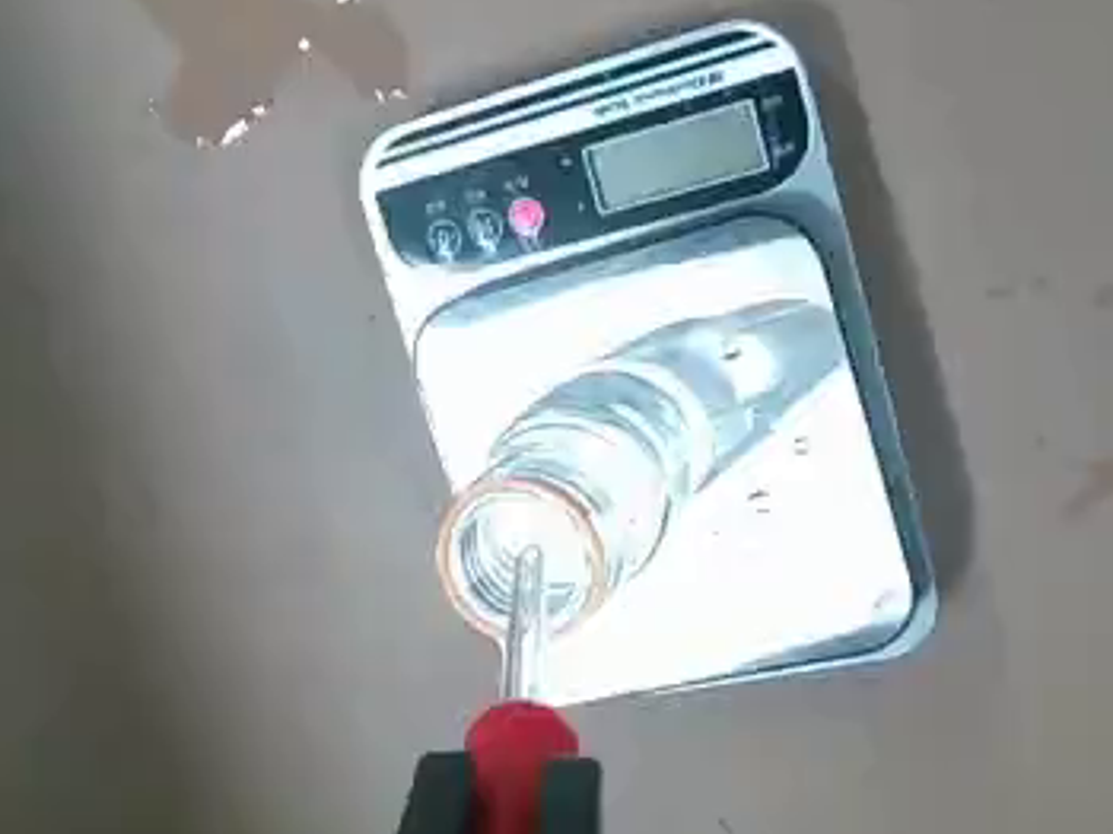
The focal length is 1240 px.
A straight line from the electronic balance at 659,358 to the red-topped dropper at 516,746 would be 23.4 centimetres long.
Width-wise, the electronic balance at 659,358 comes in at 14.2 centimetres.
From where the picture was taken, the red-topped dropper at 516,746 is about 15.1 centimetres away.
